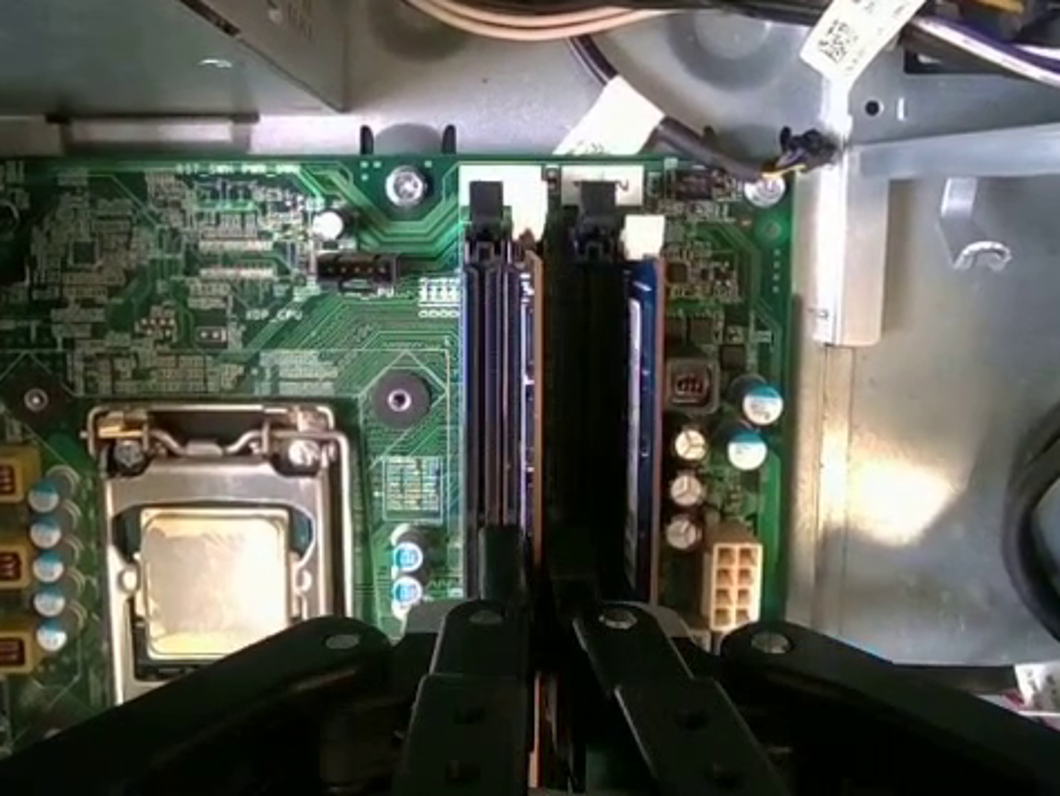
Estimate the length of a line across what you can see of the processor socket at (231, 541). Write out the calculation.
Real size ≈ 5.0 cm
Opposite edges: (106, 554), (349, 529)
Size in the image = √((349 − 106)² + (554 − 529)²) = 244 px
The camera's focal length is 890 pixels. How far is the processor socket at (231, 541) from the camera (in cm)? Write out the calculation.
Depth = focal length × real size ÷ size in the image = 890 × 5.0 ÷ 244 = 18.2 cm
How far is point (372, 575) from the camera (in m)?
0.186
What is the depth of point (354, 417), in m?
0.182
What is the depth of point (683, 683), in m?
0.096
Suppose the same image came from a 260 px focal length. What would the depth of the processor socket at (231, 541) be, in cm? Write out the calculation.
Depth = focal length × real size ÷ size in the image = 260 × 5.0 ÷ 244 = 5.3 cm
